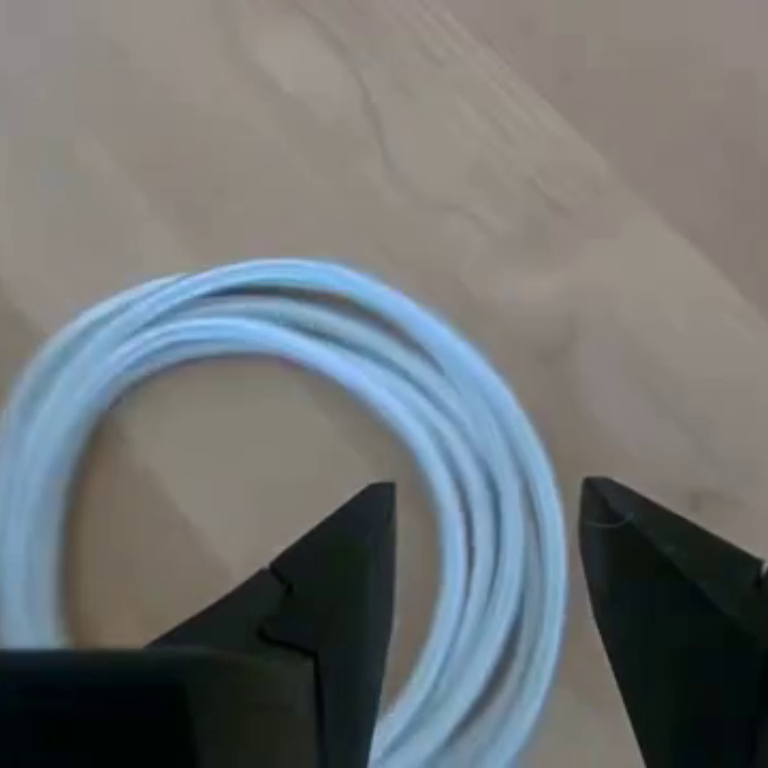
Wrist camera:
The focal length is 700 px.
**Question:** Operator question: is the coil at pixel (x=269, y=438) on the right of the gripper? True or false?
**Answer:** False.

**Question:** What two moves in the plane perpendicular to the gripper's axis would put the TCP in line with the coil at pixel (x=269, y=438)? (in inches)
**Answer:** left: 2.0 / down: 0.8

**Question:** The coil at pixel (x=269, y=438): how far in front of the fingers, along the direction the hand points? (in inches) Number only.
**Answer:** 2.8

